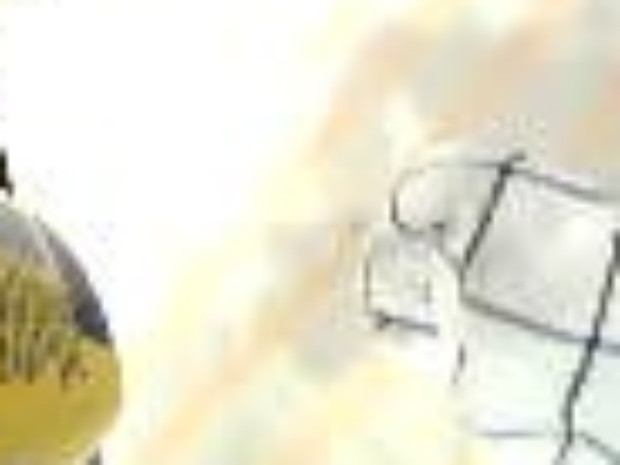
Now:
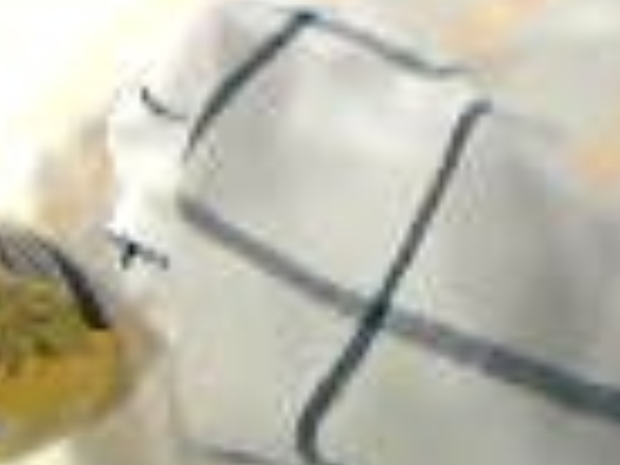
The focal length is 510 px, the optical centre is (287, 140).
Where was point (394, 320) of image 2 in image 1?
[604, 345]
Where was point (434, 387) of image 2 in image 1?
out of view
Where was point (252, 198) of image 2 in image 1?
[511, 289]
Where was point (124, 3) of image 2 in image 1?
[309, 121]
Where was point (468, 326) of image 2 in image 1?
out of view
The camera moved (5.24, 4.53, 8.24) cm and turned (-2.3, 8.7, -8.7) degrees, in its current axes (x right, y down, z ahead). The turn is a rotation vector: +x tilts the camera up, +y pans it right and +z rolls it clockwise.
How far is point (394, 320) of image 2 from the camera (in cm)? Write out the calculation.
In image 1: (604, 345)
Lens distortion: too large to triangulate
Depth by eye ≈ 7.7 cm
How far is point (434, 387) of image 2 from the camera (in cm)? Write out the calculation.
In image 1: out of view, so can't triangulate
Depth by eye ≈ 6.8 cm
